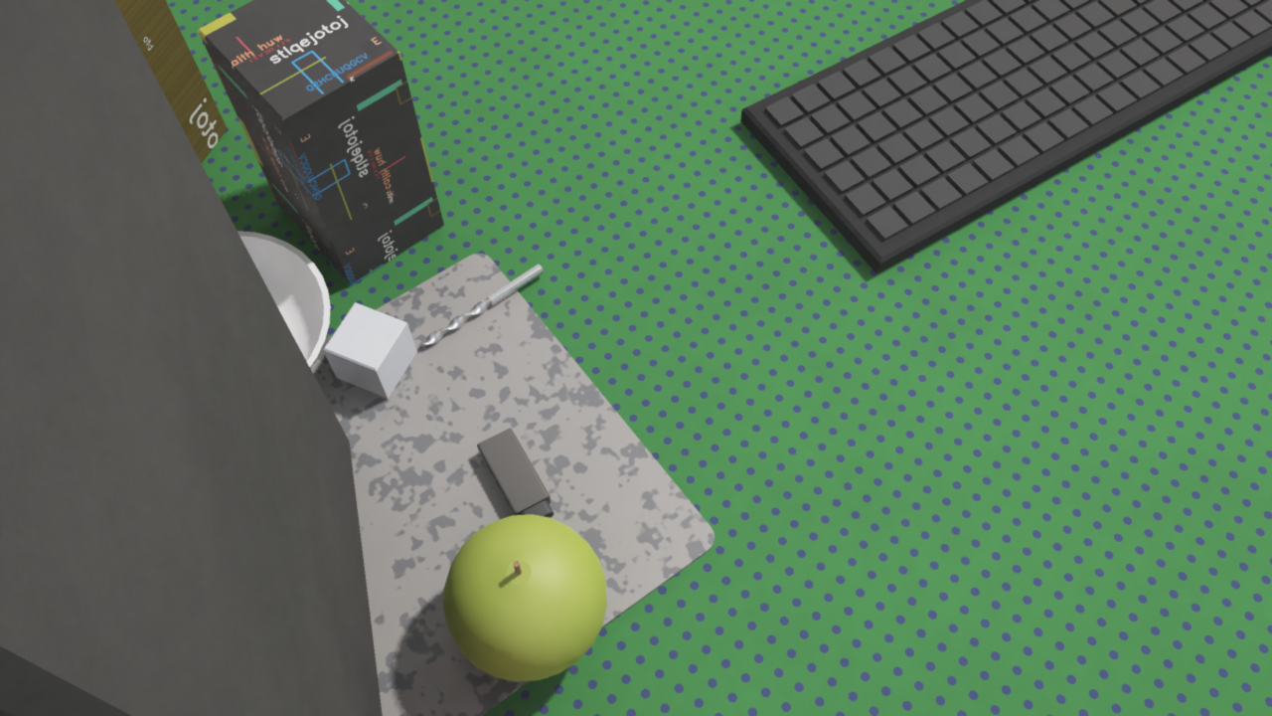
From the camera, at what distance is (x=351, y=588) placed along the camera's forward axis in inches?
18.27

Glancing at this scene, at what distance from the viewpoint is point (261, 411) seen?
1.213 feet

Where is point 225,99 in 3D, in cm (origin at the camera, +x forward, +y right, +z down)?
(65.8, -24.9, -15.6)

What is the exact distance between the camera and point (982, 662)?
488 millimetres

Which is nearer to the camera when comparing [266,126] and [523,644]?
[523,644]

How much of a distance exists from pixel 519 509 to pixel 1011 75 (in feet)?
1.288

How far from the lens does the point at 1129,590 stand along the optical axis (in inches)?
19.85

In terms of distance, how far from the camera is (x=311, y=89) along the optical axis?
48.5cm

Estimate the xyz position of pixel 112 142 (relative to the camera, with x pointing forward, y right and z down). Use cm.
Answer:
(27.2, -13.1, -5.4)

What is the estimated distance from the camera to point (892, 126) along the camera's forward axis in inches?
24.56

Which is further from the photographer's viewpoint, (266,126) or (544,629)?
(266,126)

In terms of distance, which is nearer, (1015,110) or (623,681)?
(623,681)

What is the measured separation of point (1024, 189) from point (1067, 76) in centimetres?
8.7

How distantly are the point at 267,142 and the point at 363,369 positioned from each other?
121mm

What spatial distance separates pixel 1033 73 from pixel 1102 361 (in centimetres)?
19.0

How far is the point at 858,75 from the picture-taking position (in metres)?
0.644

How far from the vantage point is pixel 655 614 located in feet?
1.638
